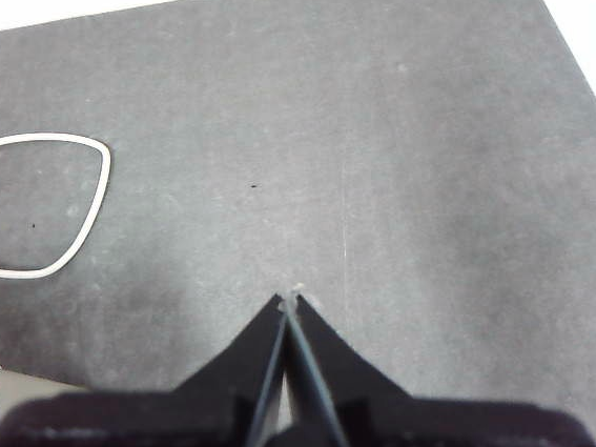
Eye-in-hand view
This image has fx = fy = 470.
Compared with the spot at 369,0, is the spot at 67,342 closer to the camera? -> yes
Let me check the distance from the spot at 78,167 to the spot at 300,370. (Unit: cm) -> 47.7 cm
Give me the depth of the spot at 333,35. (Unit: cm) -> 56.5 cm
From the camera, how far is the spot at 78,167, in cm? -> 50.8 cm
